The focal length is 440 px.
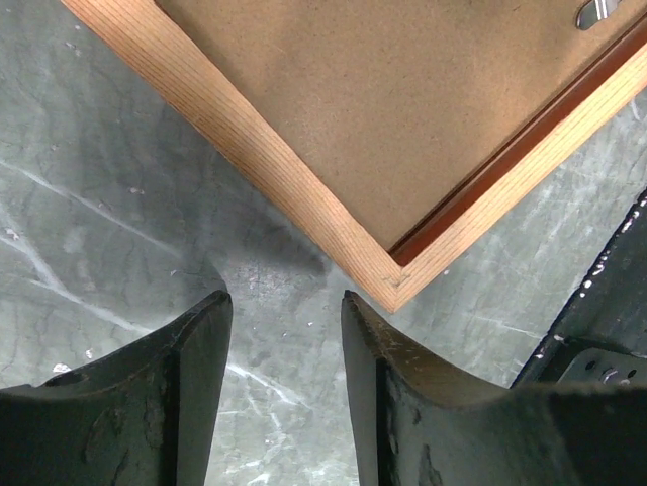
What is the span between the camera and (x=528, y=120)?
15.1cm

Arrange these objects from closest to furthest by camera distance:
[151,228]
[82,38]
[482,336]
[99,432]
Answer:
[99,432], [82,38], [151,228], [482,336]

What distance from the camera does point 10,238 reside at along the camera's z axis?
4.63 inches

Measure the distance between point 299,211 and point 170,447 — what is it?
6.9 cm

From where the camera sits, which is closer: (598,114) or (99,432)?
(99,432)

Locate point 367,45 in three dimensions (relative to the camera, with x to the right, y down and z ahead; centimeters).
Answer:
(1.2, -5.4, 12.0)

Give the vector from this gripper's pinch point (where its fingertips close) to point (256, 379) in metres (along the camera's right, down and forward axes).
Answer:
(-0.013, 0.036, 0.023)

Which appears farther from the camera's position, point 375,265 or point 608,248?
point 608,248

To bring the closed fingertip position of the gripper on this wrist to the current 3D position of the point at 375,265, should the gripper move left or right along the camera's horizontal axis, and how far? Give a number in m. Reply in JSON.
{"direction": "right", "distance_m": 0.031}

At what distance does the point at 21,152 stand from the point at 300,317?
104mm

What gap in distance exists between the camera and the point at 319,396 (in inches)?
7.43

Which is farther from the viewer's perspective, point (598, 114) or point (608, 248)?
point (608, 248)

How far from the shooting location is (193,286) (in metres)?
0.144

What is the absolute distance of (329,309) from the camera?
0.169m

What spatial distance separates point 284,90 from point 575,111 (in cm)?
9.5

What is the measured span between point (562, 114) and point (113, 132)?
14.1cm

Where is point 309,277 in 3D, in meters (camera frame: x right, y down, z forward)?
(-0.005, 0.013, 0.159)

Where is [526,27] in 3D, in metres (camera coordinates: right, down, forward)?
(0.061, -0.065, 0.135)

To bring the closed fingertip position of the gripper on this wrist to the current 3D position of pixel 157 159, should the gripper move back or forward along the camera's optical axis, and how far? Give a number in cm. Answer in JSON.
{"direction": "back", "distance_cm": 2.6}

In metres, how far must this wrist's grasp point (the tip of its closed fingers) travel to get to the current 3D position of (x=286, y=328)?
0.022

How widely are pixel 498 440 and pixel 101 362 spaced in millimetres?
73

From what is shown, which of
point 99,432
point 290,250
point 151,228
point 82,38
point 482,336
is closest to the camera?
point 99,432

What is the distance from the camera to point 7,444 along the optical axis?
0.139 feet

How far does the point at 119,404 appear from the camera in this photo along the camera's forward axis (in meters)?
0.061

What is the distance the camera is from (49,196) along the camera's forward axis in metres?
0.117

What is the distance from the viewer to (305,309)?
165 millimetres

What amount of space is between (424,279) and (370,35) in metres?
0.080
